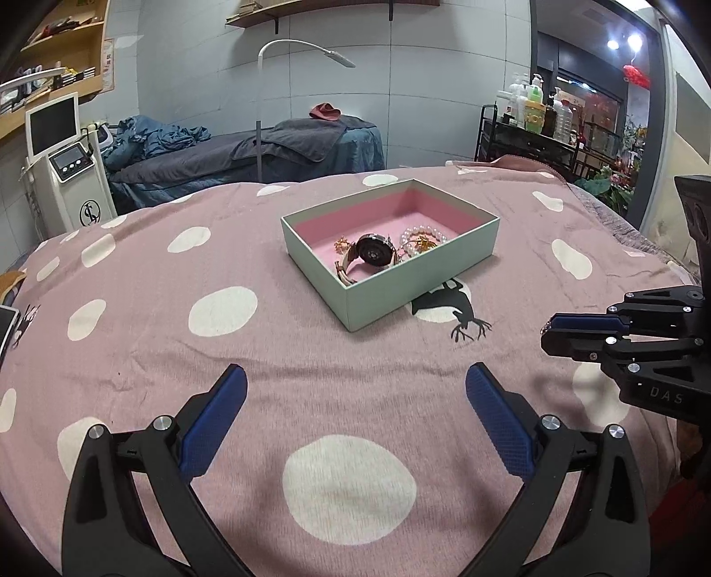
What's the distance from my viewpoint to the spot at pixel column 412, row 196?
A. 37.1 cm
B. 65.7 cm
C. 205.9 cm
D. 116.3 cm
A. 37.1 cm
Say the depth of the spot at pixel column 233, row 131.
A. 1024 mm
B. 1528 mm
B. 1528 mm
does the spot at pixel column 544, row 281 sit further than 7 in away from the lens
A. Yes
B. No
A. Yes
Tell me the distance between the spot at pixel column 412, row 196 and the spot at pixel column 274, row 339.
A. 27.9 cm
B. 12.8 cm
A. 27.9 cm
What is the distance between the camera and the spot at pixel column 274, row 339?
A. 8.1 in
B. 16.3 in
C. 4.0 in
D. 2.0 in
A. 8.1 in
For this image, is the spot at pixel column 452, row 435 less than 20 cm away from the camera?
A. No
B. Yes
B. Yes
